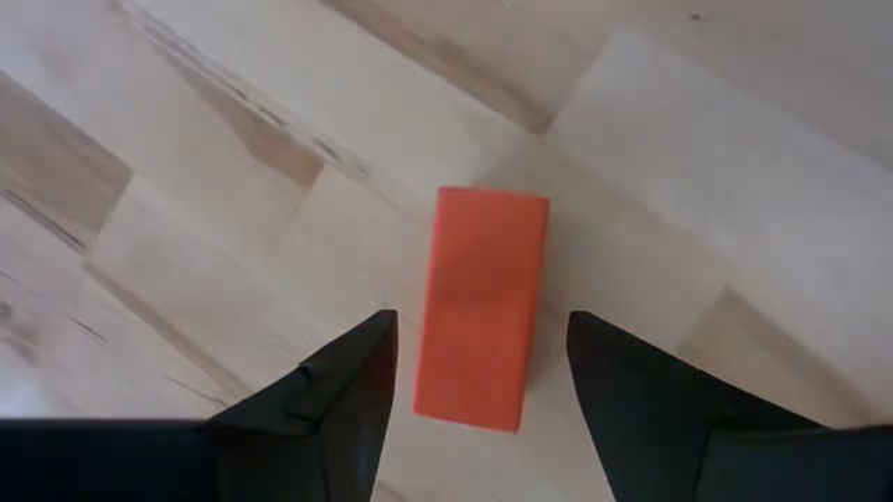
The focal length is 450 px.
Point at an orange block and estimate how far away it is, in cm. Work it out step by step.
Pixel: (484, 258)
Edges: (466, 423), (494, 190)
Size in the image = √((494 - 466)² + (423 - 190)²) = 235 px
Actual size ≈ 5.8 cm
Distance = focal length · actual size / size in the image = 450 · 5.8 / 235 = 11.1 cm
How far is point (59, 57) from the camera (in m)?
0.17
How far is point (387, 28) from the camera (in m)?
0.15
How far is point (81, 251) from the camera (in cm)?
17.0
